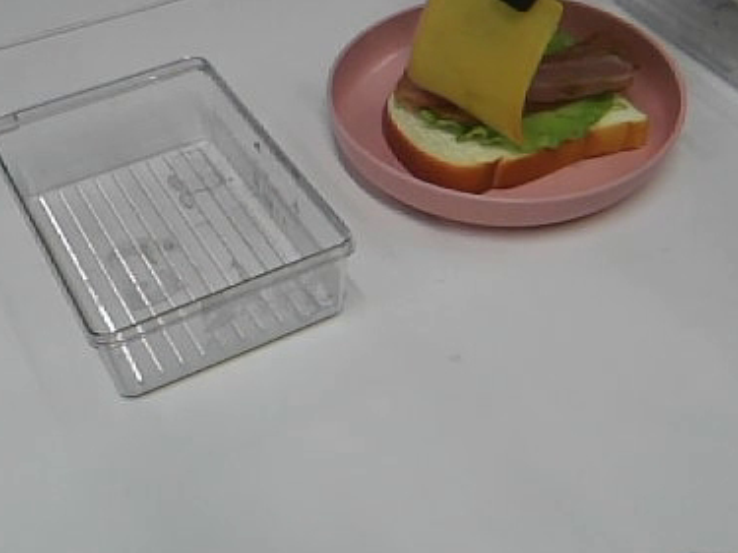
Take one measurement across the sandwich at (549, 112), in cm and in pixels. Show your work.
True span ≈ 14.0 cm
Opposite edges: (411, 56), (635, 148)
Span in pixels = √((635 - 411)² + (148 - 56)²) = 242 px
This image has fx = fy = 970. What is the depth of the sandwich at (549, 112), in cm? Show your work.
Depth = focal length · true span / span in pixels = 970 · 14.0 / 242 = 56.1 cm
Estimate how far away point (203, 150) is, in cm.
59.1
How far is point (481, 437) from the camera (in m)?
0.445
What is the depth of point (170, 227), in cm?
54.6
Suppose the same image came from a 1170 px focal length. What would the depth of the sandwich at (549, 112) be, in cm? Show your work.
Depth = focal length · true span / span in pixels = 1170 · 14.0 / 242 = 67.7 cm
